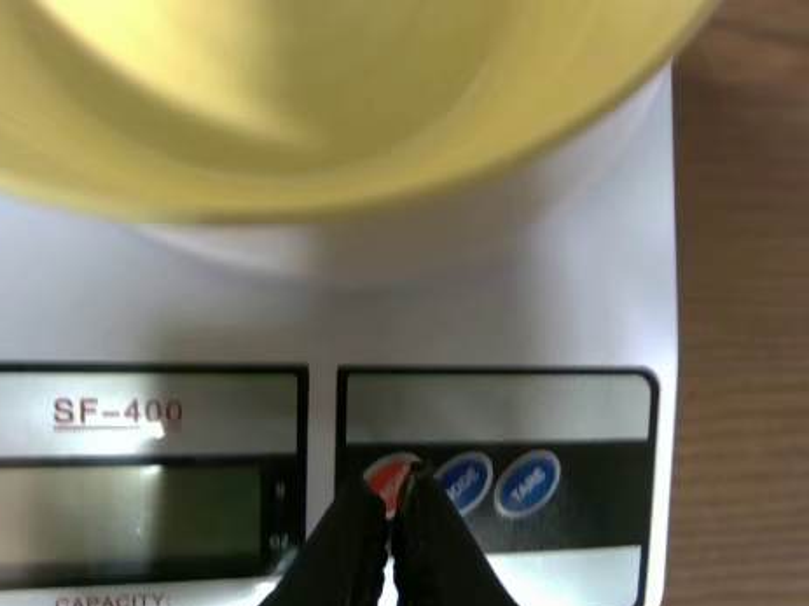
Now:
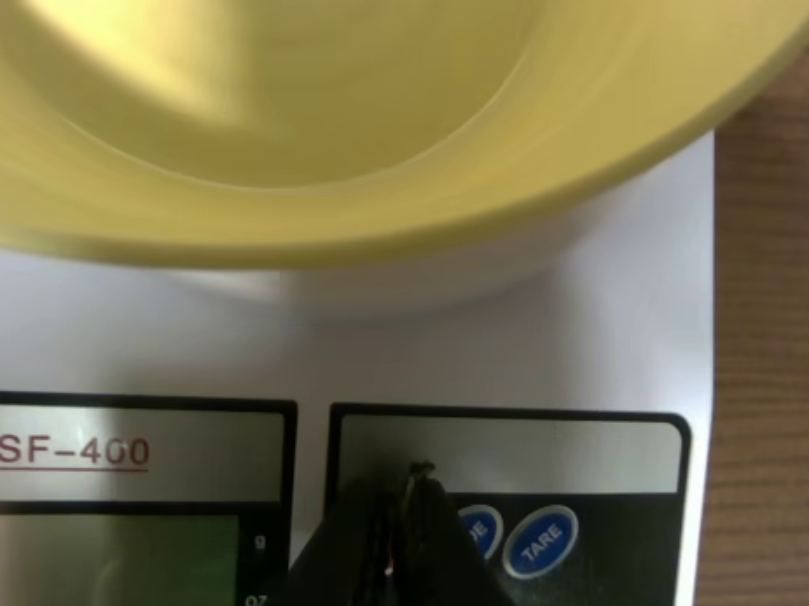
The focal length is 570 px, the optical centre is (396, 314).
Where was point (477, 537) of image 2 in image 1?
[470, 481]
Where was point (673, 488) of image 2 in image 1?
[645, 434]
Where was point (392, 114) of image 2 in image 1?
[382, 111]
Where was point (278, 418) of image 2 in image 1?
[292, 378]
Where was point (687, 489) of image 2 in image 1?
[657, 437]
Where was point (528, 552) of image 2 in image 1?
[516, 493]
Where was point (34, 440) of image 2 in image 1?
[84, 403]
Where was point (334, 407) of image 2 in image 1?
[340, 368]
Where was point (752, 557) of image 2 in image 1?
[726, 502]
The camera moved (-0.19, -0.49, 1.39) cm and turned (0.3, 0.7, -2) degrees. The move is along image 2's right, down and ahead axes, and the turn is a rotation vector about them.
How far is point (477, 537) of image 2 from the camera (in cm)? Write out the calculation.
Same point in image 1: (470, 481)
Lens distortion: small
Without the rotation = (470, 481) rotated by (-0.3, -0.7, 2) degrees = (457, 486)
Disparity in y = 486 - 537 = -51 px
Pixels from centre = 486 - 314 = 172 px
Depth = (focal length * move down - pixels from centre * move ahead) / disparity = (570 * (-0.49) - 172 * 1.39) / (-51) = (-279.3 - 239.08) / (-51) = -518.38 / (-51) = 10.2 cm
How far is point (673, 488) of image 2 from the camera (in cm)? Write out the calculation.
Same point in image 1: (645, 434)
Lens distortion: small
Without the rotation = (645, 434) rotated by (-0.3, -0.7, 2) degrees = (633, 445)
Disparity in y = 445 - 488 = -43 px
Pixels from centre = 445 - 314 = 131 px
Depth = (focal length * move down - pixels from centre * move ahead) / disparity = (570 * (-0.49) - 131 * 1.39) / (-43) = (-279.3 - 182.09) / (-43) = -461.39 / (-43) = 10.7 cm
